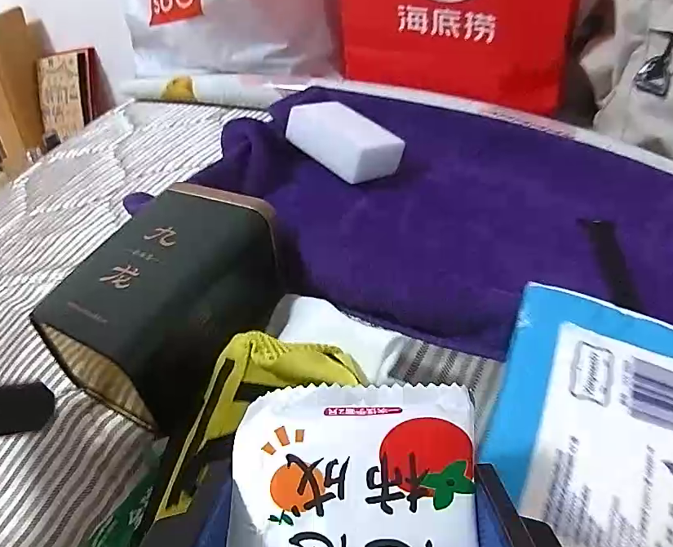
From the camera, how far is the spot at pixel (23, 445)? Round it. Approx. 9 inches.
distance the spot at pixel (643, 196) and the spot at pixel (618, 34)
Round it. Approx. 7 inches.
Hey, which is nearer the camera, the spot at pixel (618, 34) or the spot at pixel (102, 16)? The spot at pixel (618, 34).
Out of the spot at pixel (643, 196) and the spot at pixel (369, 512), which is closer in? The spot at pixel (369, 512).
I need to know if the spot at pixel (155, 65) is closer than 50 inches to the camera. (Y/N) Y.
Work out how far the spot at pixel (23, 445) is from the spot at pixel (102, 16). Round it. Approx. 31 inches.
